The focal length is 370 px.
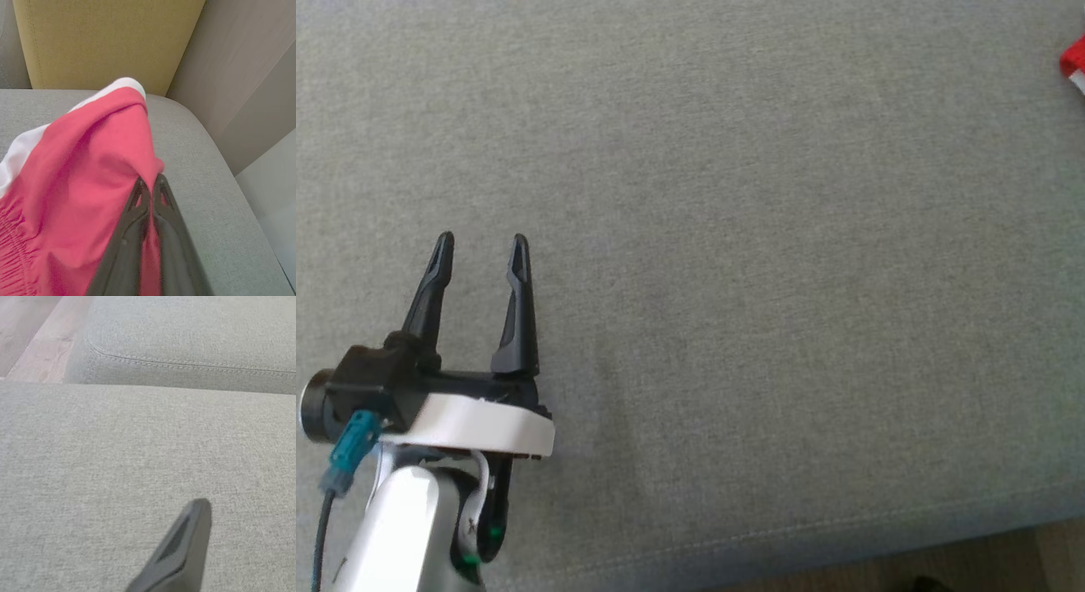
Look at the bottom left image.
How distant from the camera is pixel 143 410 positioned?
0.311 meters

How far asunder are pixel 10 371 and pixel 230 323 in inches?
32.41

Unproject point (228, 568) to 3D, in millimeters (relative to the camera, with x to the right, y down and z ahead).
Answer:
(35, 58, 169)

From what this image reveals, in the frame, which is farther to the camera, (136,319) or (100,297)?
(100,297)

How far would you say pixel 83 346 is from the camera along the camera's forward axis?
56.2cm

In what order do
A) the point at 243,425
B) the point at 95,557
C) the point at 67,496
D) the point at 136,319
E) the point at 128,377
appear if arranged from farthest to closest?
1. the point at 136,319
2. the point at 128,377
3. the point at 243,425
4. the point at 67,496
5. the point at 95,557

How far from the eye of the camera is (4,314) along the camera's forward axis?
1.655m

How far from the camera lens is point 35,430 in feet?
0.919

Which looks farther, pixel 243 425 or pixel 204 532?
pixel 243 425

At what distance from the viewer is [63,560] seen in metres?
0.182

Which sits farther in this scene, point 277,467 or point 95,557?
point 277,467

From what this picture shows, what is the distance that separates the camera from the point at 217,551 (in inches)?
7.01

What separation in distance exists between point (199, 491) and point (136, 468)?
0.042 metres

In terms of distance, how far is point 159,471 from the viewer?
0.768 feet

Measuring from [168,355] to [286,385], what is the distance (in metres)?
0.164

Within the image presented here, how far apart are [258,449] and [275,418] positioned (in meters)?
0.060

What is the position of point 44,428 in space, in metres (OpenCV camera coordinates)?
(-0.064, -0.009, 0.282)

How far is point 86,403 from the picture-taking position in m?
0.324

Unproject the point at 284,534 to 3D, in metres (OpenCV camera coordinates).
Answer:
(0.068, 0.047, 0.183)

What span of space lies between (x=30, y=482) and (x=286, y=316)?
525 millimetres

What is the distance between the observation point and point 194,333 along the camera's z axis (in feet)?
1.777

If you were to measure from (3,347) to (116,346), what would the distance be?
3.155 feet

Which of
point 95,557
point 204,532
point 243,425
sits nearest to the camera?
point 204,532
